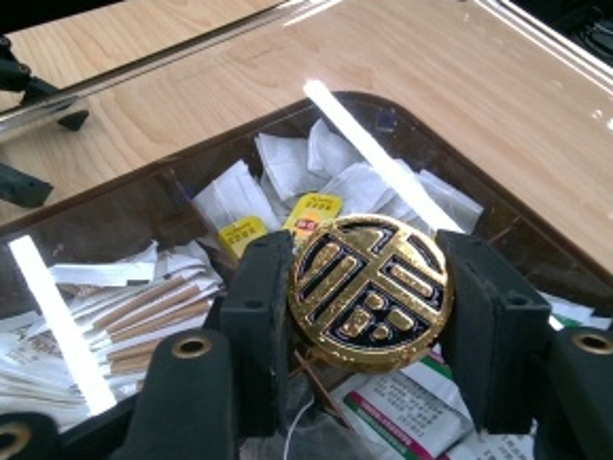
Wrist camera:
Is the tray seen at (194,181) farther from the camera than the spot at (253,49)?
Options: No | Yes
No
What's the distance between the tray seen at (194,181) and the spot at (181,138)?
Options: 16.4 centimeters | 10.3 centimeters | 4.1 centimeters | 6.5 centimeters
10.3 centimeters
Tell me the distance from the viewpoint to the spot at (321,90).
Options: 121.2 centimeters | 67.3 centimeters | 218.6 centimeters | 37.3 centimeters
37.3 centimeters
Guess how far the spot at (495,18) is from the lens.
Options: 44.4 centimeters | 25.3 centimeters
44.4 centimeters
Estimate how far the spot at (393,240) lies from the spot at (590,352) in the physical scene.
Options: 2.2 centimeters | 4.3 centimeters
4.3 centimeters
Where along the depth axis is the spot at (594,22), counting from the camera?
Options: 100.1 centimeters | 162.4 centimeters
162.4 centimeters
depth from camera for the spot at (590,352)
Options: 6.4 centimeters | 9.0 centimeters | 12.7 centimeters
6.4 centimeters
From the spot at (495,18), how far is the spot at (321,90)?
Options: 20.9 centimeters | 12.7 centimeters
20.9 centimeters
